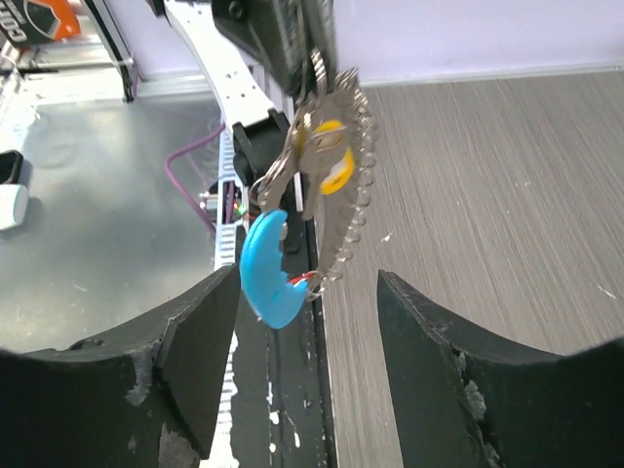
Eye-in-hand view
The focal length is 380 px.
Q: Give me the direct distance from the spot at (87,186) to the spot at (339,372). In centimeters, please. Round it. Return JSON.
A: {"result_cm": 47}
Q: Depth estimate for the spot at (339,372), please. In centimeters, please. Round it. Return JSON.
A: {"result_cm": 45}
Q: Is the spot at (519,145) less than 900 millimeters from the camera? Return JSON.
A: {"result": true}
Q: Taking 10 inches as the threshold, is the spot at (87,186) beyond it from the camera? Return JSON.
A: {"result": true}
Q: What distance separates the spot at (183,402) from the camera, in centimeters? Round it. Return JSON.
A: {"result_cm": 9}
